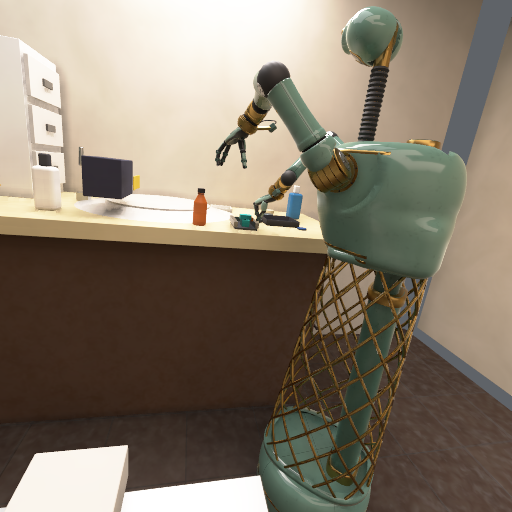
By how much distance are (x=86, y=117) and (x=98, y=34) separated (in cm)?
38.7

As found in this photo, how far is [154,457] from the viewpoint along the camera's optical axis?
1.157 metres

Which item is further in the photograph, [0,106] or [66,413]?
[66,413]

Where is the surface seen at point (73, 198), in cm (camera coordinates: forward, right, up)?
(140.5, -87.7, 27.6)

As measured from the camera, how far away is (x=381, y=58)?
2.364 feet

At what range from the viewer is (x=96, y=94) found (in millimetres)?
1488

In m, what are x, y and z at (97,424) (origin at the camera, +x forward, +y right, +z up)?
(1.267, -0.687, -0.731)

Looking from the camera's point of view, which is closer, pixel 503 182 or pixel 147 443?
pixel 147 443

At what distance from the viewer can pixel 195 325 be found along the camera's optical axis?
126.9cm

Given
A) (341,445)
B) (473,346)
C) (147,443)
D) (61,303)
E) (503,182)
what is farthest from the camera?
(473,346)

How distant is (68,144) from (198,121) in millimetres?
687

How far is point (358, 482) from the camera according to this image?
95.2cm

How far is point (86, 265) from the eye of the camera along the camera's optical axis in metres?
1.101

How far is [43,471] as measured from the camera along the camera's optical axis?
0.317 m

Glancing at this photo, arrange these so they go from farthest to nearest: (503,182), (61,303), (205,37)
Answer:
(503,182) → (205,37) → (61,303)

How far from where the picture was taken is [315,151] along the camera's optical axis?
2.036 feet

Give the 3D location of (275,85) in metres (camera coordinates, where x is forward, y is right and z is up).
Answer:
(0.614, 0.041, 0.358)

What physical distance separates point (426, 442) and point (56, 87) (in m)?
2.428

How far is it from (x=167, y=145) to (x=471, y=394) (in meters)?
2.306

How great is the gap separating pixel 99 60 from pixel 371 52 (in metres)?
1.374

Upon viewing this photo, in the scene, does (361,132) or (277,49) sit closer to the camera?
(361,132)

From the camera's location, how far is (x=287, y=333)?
54.36 inches

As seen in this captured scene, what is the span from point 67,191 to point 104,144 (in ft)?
1.075
